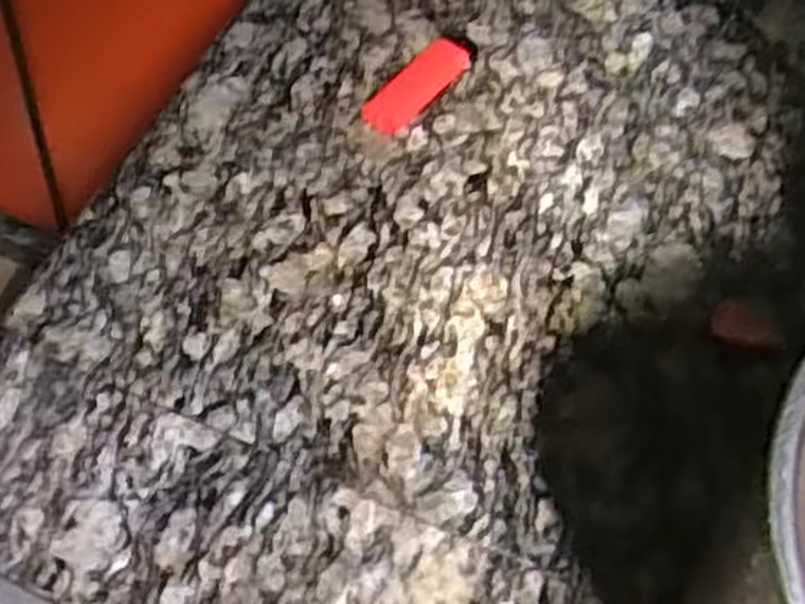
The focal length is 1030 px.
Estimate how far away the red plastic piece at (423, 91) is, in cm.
56.3
